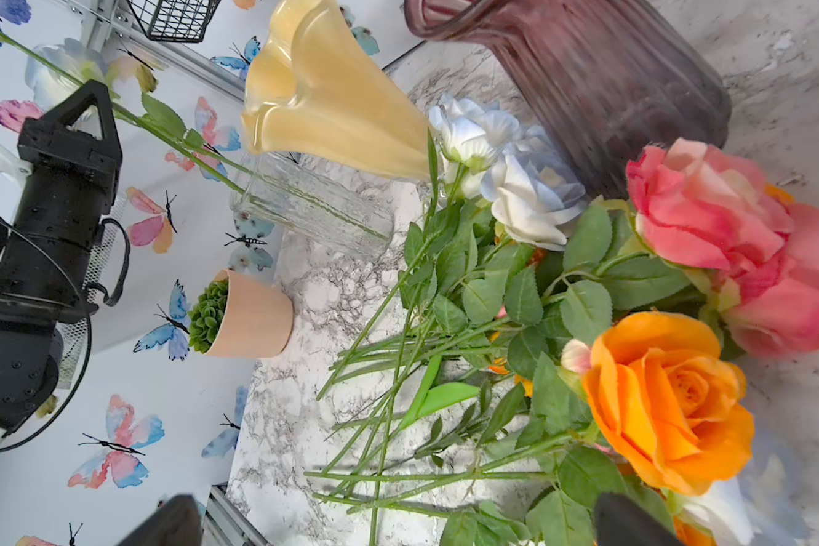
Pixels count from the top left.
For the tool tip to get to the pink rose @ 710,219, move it 0.154 metres right, 0.026 metres up and 0.130 metres forward.
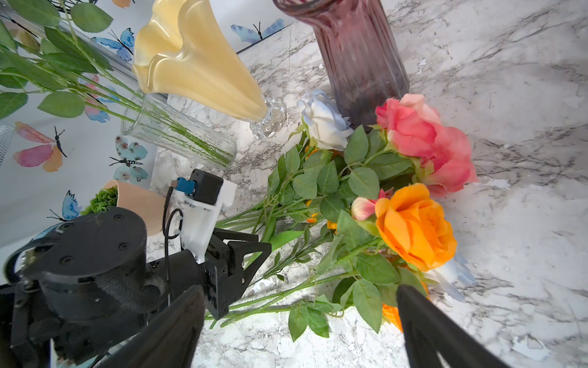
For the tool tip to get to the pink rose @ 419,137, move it 0.125 metres right, 0.033 metres up and 0.146 metres forward.
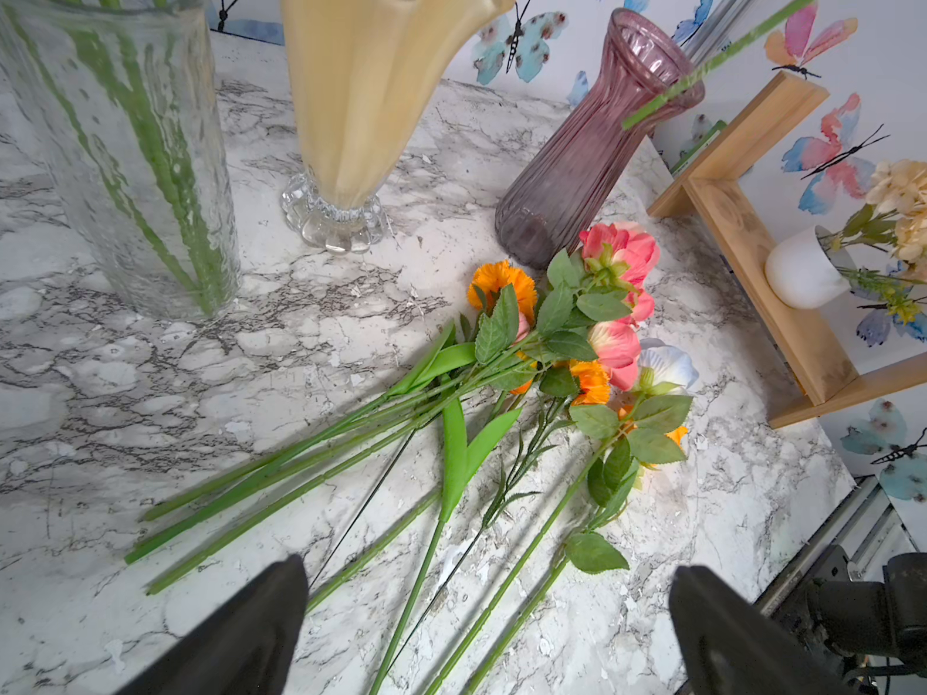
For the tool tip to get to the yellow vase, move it 0.063 metres left, 0.130 metres up and 0.196 metres forward.
